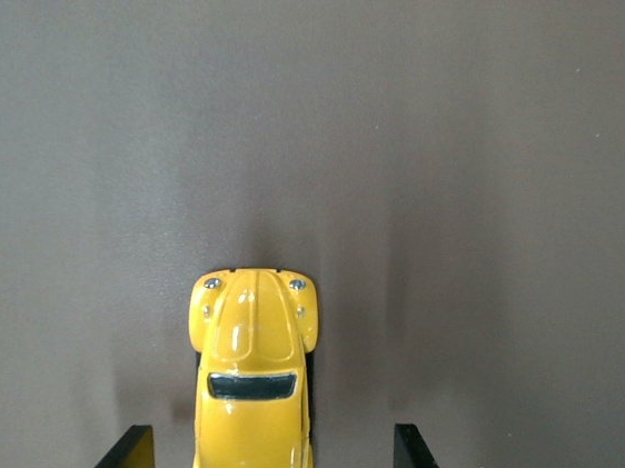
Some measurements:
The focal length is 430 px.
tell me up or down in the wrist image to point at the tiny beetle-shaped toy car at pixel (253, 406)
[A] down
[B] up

B

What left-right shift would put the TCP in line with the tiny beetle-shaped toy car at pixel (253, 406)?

Left: 6 millimeters.

